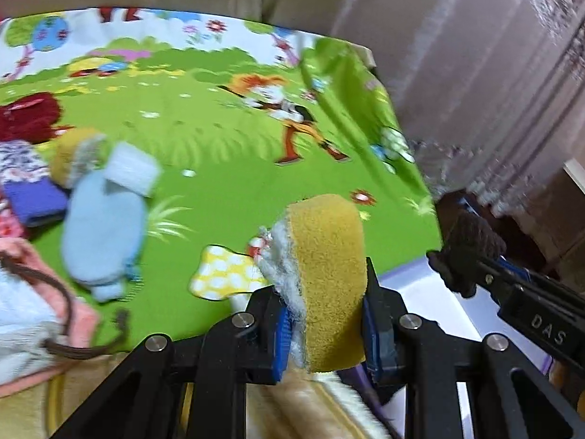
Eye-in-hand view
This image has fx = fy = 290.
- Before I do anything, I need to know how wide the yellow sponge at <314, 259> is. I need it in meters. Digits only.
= 0.031
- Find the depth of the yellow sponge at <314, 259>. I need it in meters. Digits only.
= 0.094
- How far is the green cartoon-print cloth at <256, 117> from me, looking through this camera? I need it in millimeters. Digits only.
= 417
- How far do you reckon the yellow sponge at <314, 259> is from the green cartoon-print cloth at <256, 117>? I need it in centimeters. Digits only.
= 35.9
